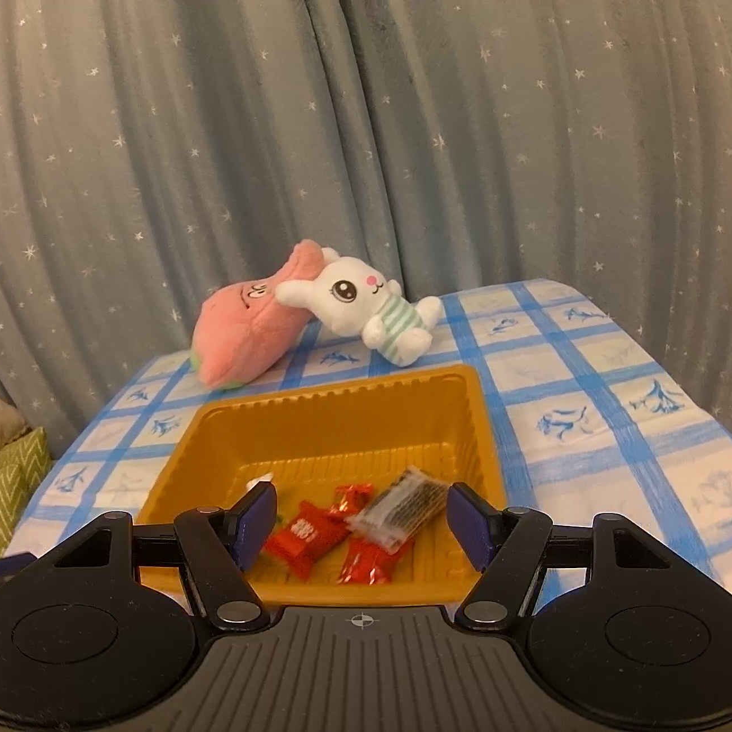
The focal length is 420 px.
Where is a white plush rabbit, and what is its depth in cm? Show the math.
Position in the image: (363, 316)
Opposite edges: (309, 280), (432, 339)
Apparent size = sqrt((432 - 309)^2 + (339 - 280)^2) = 136 px
Real size: about 16.0 cm
Depth = focal length * real size / apparent size = 420 * 16.0 / 136 = 49.4 cm
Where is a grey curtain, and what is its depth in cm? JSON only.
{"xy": [363, 169], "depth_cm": 61.9}
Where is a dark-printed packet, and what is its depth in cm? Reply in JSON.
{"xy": [401, 507], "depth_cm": 28.8}
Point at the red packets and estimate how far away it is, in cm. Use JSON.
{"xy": [307, 535], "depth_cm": 29.5}
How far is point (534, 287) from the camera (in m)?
0.646
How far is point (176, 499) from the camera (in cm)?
32.6
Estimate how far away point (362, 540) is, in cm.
28.2
